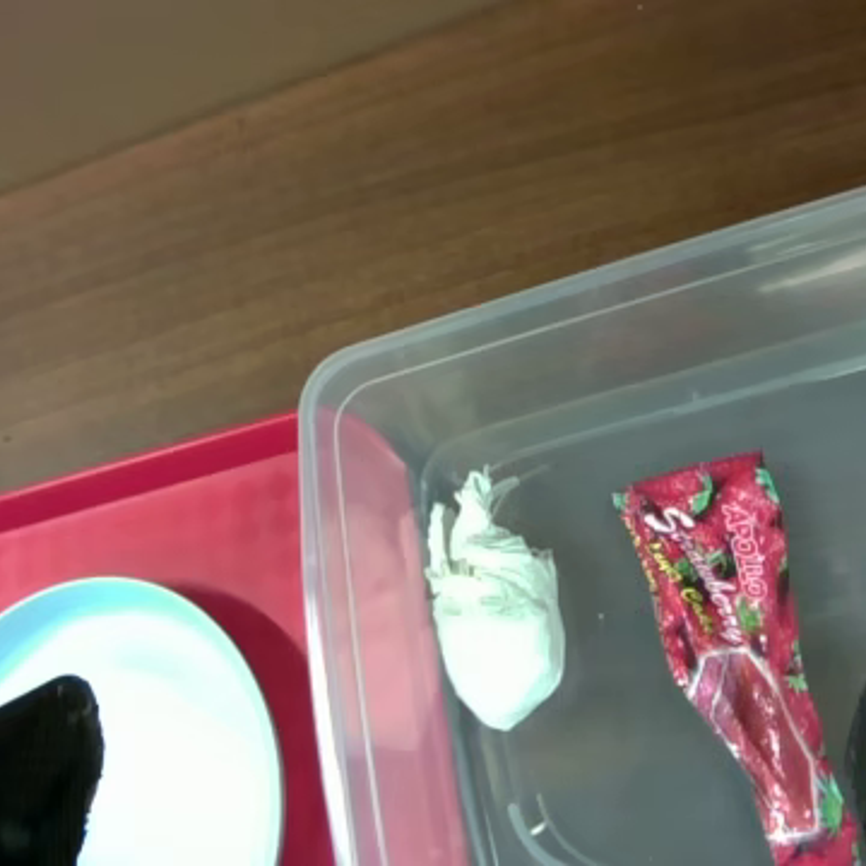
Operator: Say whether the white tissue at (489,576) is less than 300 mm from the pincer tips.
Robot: yes
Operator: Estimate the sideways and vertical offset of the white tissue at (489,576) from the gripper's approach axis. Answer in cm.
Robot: 0.4 cm to the right / 8.9 cm down
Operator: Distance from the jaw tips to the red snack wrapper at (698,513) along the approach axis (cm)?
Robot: approximately 17.3 cm
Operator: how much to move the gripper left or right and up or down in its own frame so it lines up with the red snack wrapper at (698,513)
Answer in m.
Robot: 0.080 m to the right / 0.073 m down
